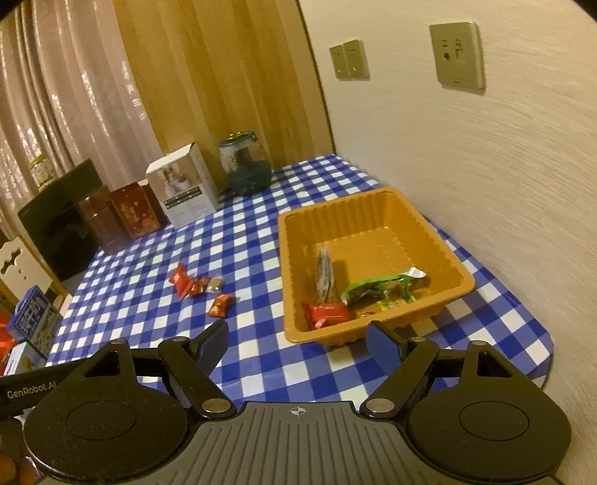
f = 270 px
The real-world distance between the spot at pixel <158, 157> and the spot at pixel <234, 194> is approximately 1030mm.
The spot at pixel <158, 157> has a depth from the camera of 1456mm.
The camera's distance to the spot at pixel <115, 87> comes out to 1126mm.
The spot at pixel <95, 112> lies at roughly 1160mm from the camera.
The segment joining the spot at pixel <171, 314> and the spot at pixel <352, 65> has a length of 615mm.
